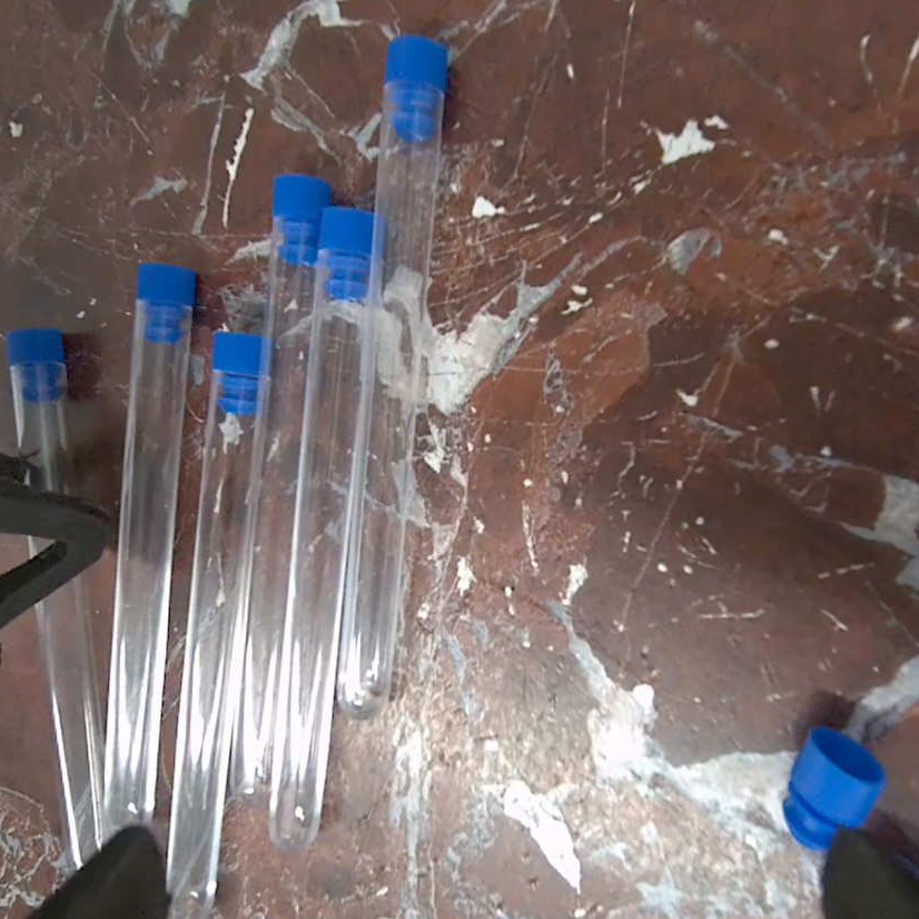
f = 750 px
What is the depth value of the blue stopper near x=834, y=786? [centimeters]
14.9 centimeters
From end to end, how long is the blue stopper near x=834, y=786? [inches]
0.9 inches
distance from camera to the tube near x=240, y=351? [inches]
7.9 inches
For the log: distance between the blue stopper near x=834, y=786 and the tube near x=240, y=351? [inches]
6.6 inches
